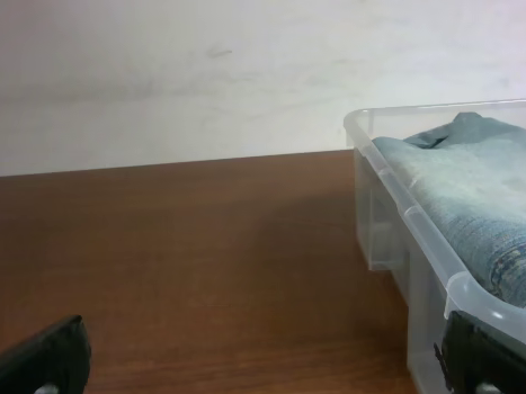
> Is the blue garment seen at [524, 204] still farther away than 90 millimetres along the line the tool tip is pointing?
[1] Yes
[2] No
1
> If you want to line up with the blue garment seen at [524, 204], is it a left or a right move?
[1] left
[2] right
2
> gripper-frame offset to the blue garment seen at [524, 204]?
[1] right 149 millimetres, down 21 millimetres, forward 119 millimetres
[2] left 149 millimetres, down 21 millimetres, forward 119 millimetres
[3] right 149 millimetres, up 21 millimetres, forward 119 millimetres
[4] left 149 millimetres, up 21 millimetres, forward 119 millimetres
1
